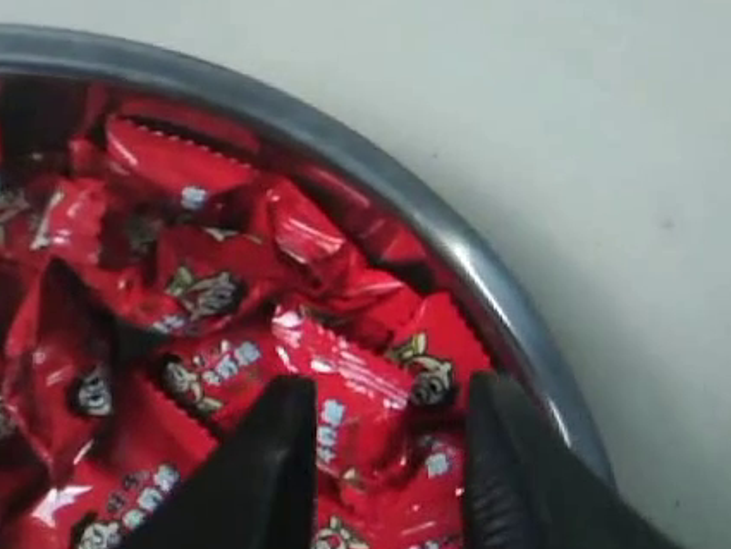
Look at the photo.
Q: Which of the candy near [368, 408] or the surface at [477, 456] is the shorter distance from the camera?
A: the surface at [477, 456]
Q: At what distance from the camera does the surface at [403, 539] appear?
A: about 17.3cm
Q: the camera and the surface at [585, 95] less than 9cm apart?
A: no
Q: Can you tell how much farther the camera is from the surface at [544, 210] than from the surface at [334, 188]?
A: about 3.2cm
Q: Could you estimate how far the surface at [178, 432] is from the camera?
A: about 18.1cm
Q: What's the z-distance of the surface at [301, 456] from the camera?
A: about 10.1cm
